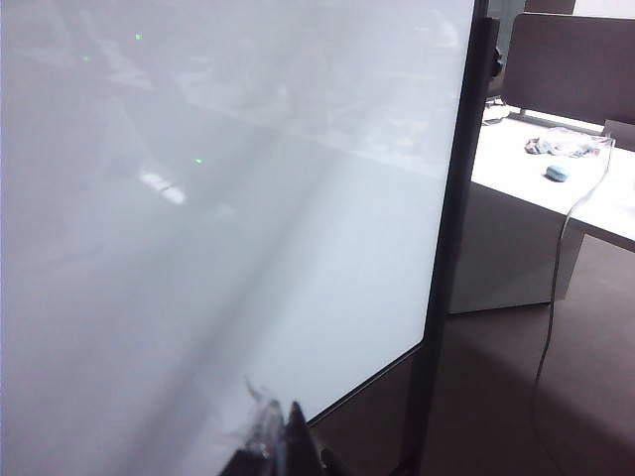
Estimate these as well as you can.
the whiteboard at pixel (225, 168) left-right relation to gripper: left
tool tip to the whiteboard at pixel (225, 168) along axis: 11.2 in
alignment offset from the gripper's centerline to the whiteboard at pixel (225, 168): left: 3.0 in; down: 1.9 in
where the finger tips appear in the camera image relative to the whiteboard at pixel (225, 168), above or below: below
